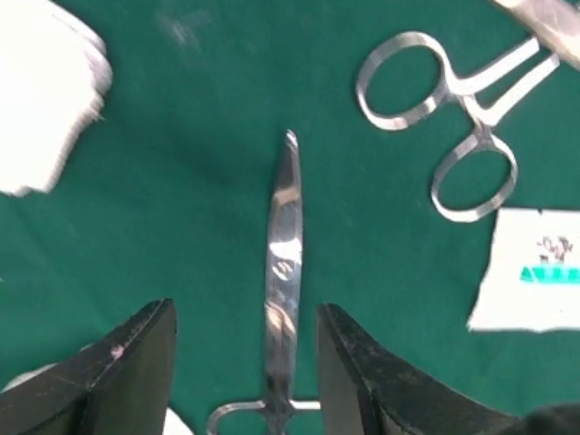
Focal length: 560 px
distance from camera to the point at (213, 352) (cm): 20.7
camera range to the point at (184, 365) (cm): 20.8
Euclidean distance the point at (547, 114) to the point at (213, 352) (cm): 13.9
lens-to-point at (452, 226) distance (cm): 19.3
less depth (the point at (99, 105) vs the point at (569, 358)): point at (99, 105)
the point at (547, 114) distance from lens (cm): 17.9
range to the point at (270, 316) (cm): 20.2
the point at (452, 226) distance from the point at (184, 365) (cm): 11.0
